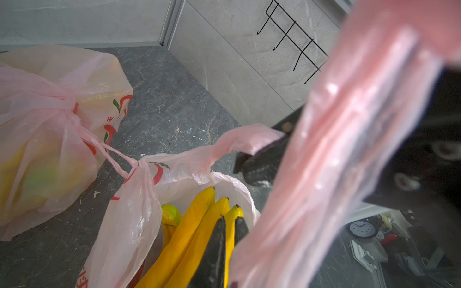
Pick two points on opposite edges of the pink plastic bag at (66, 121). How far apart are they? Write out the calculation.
Actual size ≈ 22.3 cm
Edges: (66, 46), (66, 208)
Size in pixels = 208 - 46 = 162 px
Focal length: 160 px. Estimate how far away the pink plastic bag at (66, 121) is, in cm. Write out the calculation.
Depth = focal length × actual size / size in pixels = 160 × 22.3 / 162 = 22.0 cm
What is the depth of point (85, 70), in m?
0.248
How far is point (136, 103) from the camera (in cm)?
45.0
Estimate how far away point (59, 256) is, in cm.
23.3
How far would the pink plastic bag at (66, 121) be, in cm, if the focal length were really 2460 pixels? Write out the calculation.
Depth = focal length × actual size / size in pixels = 2460 × 22.3 / 162 = 338.6 cm
